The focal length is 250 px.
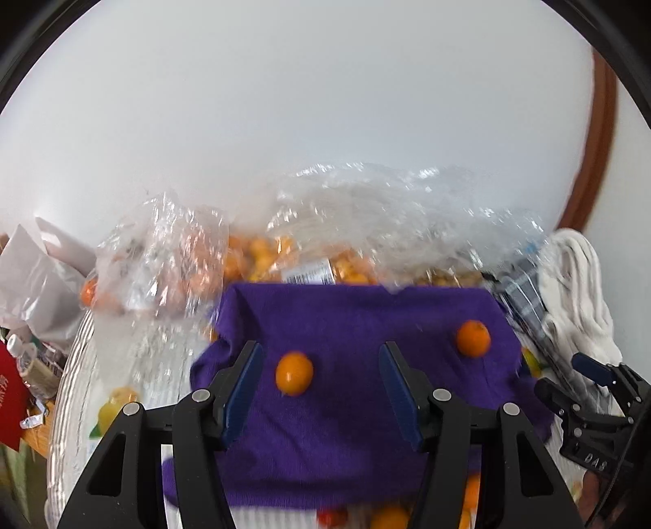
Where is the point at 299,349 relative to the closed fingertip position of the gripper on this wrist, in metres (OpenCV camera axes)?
(-0.021, 0.031, 0.110)

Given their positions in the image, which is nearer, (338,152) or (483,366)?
(483,366)

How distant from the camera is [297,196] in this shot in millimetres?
282

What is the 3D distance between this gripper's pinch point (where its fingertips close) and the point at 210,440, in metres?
0.081

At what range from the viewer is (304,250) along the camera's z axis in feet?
0.897

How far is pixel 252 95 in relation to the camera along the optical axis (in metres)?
0.226

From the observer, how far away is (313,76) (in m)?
0.219

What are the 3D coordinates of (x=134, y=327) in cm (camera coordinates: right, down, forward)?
(-21.8, 5.2, 22.9)

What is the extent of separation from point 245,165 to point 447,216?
267 millimetres

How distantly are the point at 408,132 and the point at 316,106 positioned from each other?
126 millimetres

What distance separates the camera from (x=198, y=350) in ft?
0.746

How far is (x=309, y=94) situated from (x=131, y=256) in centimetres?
27.4

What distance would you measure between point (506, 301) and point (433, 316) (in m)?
0.144

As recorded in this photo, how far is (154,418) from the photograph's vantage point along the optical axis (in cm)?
6.0

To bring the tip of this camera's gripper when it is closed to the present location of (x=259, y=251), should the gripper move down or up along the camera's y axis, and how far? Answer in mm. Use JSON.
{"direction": "up", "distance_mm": 70}

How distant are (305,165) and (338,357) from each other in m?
0.225

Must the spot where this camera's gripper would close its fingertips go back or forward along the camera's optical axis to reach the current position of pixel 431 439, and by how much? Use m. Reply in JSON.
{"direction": "back", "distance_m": 0.073}

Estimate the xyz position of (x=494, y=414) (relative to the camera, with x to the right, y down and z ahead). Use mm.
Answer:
(59, 45, 61)

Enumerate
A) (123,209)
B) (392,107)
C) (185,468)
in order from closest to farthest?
1. (185,468)
2. (392,107)
3. (123,209)

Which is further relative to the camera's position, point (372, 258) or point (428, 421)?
point (372, 258)

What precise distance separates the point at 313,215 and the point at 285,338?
14.0 centimetres

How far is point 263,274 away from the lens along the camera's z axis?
264mm

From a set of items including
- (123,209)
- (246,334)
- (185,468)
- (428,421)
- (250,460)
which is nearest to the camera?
(185,468)

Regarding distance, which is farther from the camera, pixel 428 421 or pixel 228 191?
pixel 228 191

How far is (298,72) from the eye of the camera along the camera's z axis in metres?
0.214

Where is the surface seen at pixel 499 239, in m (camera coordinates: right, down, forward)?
(0.232, -0.056, 0.263)

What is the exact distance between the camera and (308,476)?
0.499 feet
